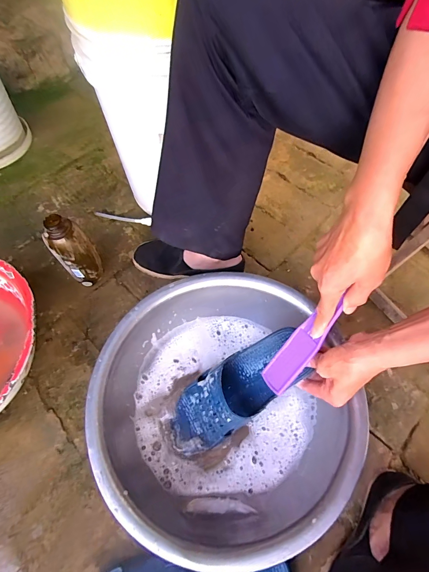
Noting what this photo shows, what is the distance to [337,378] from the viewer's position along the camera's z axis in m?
0.387

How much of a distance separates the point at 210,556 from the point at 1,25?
1.376 meters

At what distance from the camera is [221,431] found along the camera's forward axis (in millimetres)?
455

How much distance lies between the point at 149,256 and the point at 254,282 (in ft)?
0.792

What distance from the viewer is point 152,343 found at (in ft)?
1.802

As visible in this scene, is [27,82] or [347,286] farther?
[27,82]

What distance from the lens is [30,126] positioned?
83.6cm

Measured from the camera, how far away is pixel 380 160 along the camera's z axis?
28.7 centimetres

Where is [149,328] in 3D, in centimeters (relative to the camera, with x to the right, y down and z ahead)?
(-11.1, 7.2, 53.0)

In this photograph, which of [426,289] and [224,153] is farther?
[426,289]

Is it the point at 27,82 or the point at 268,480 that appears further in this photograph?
the point at 27,82

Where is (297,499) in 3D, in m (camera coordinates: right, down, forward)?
(0.109, 0.280, 0.408)

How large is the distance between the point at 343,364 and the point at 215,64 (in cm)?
36.0

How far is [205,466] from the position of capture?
0.475 m

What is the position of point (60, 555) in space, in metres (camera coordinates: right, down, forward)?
(-0.215, 0.376, 0.435)

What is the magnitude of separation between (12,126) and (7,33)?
36.7 cm

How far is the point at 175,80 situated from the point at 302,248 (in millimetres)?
439

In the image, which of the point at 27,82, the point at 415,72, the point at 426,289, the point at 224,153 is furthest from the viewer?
the point at 27,82

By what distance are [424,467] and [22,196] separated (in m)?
0.973

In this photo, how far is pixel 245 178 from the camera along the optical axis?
440 millimetres

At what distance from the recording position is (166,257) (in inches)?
24.52

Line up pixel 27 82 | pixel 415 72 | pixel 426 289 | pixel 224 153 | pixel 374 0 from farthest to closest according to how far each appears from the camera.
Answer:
1. pixel 27 82
2. pixel 426 289
3. pixel 224 153
4. pixel 374 0
5. pixel 415 72

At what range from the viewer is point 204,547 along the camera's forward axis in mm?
359
